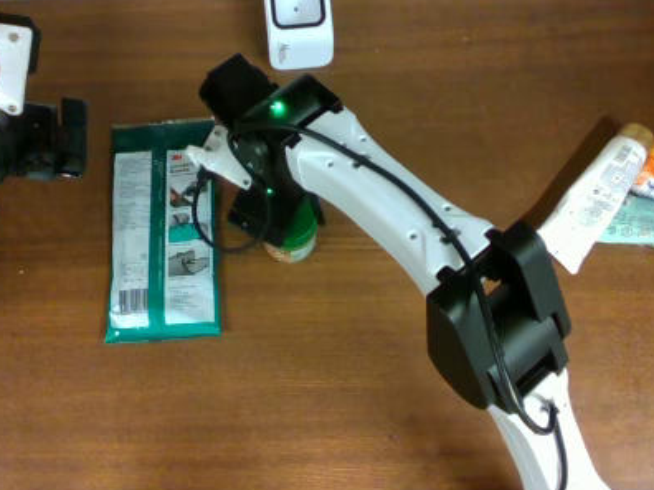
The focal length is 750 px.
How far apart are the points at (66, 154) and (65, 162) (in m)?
0.008
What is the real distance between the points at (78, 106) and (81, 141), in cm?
2.9
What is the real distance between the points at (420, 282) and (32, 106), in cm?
34.0
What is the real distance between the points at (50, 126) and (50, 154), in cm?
2.4
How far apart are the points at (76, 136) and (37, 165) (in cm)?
4.1
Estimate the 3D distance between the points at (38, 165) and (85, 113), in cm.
5.9
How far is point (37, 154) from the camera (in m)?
0.626
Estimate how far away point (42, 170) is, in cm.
63.2
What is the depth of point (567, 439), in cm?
60.7
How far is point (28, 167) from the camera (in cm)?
63.1
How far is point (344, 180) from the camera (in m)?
0.577
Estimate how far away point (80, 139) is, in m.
0.643
